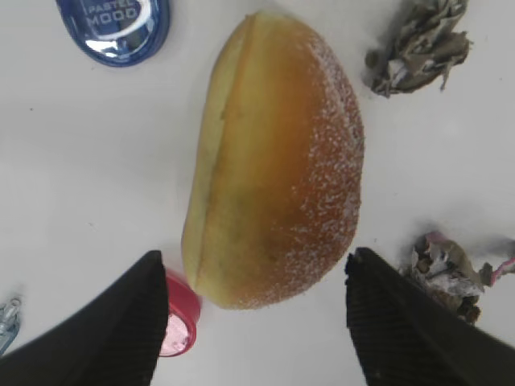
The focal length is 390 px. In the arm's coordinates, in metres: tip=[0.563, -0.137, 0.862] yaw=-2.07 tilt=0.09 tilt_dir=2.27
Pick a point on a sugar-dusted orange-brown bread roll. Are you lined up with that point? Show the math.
Sugar-dusted orange-brown bread roll: pixel (272, 219)
Spot straight below the gripper: (255, 240)
Error right in the picture: about 0.006 m
Error up in the picture: about 0.009 m
Picture right, in the arm's axes = (cos(yaw), sin(yaw)) = (cos(-2.07), sin(-2.07)) = (-0.479, -0.878)
Picture up, in the arm's axes = (-sin(yaw), cos(yaw)) = (0.878, -0.479)
Move = error right * picture right + error up * picture up = 0.006 * (-0.479, -0.878) + 0.009 * (0.878, -0.479) = (0.005, -0.010) m
New position = tip + move = (0.563, -0.137) + (0.005, -0.010) = (0.568, -0.147) m
Length of the move = sqrt(0.005^2 + (-0.010)^2) = 0.011 m
Lined up (within 0.02 m)? 0.011 < 0.02, so yes
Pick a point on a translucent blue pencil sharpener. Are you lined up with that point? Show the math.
Translucent blue pencil sharpener: pixel (121, 32)
Spot straight below the gripper: (255, 240)
Error right in the picture: about -0.050 m
Error up in the picture: about 0.056 m
Picture right, in the arm's axes = (cos(yaw), sin(yaw)) = (cos(-2.07), sin(-2.07)) = (-0.479, -0.878)
Picture up, in the arm's axes = (-sin(yaw), cos(yaw)) = (0.878, -0.479)
Move = error right * picture right + error up * picture up = -0.050 * (-0.479, -0.878) + 0.056 * (0.878, -0.479) = (0.073, 0.017) m
New position = tip + move = (0.563, -0.137) + (0.073, 0.017) = (0.636, -0.120) m
Length of the move = sqrt(0.073^2 + 0.017^2) = 0.075 m
Lined up (within 0.02 m)? 0.075 >= 0.02, so no
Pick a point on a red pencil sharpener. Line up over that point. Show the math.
Red pencil sharpener: pixel (183, 301)
Spot straight below the gripper: (255, 240)
Error right in the picture: about -0.036 m
Error up in the picture: about -0.071 m
Picture right, in the arm's axes = (cos(yaw), sin(yaw)) = (cos(-2.07), sin(-2.07)) = (-0.479, -0.878)
Picture up, in the arm's axes = (-sin(yaw), cos(yaw)) = (0.878, -0.479)
Move = error right * picture right + error up * picture up = -0.036 * (-0.479, -0.878) + (-0.071) * (0.878, -0.479) = (-0.045, 0.066) m
New position = tip + move = (0.563, -0.137) + (-0.045, 0.066) = (0.518, -0.071) m
Length of the move = sqrt((-0.045)^2 + 0.066^2) = 0.080 m
Lined up before the move (within 0.02 m)? 0.080 >= 0.02, so no
